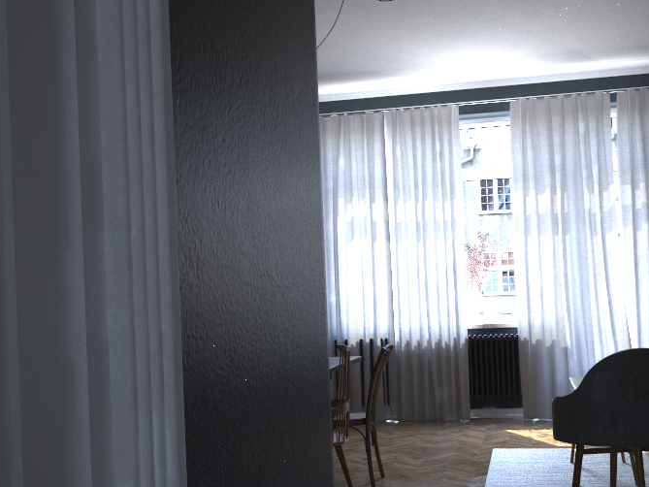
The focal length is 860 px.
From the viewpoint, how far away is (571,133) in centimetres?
736

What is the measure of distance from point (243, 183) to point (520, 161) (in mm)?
6135

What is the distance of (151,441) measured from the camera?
1083 mm

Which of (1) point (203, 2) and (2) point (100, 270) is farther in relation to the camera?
(1) point (203, 2)

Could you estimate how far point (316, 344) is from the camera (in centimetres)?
211

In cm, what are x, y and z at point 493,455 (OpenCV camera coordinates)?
(114, 143, 569)

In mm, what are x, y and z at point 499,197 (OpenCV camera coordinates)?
(1599, -421, 7851)

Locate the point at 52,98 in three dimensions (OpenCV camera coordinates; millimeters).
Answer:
(-317, -169, 1029)

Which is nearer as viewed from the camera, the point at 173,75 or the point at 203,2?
the point at 173,75

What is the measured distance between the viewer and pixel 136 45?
1.12 meters

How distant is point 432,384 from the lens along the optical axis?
296 inches

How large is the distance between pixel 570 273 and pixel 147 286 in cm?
657

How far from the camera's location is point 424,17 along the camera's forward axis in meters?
5.96

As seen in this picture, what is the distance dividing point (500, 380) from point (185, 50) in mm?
6553

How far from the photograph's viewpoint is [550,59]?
7.09 m

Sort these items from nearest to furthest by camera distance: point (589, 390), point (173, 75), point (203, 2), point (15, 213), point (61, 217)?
1. point (15, 213)
2. point (61, 217)
3. point (173, 75)
4. point (203, 2)
5. point (589, 390)

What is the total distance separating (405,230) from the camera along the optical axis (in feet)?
24.9

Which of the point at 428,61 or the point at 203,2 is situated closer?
the point at 203,2

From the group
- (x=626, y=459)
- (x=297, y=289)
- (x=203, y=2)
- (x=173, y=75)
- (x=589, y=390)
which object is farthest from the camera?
(x=626, y=459)

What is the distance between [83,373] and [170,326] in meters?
0.13

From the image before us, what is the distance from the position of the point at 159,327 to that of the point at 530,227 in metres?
6.56

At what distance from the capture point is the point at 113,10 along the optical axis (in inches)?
43.6

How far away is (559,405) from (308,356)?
243 centimetres
